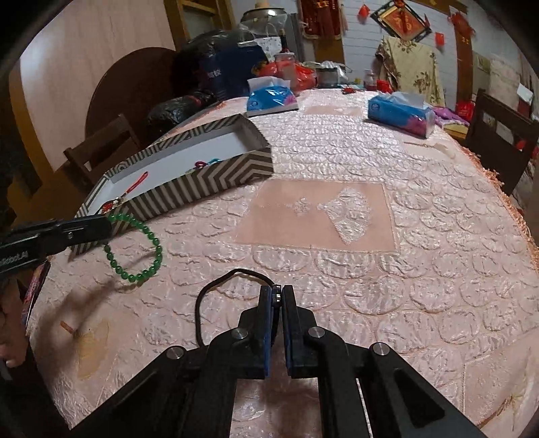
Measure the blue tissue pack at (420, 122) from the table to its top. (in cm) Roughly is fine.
It's 5 centimeters tall.
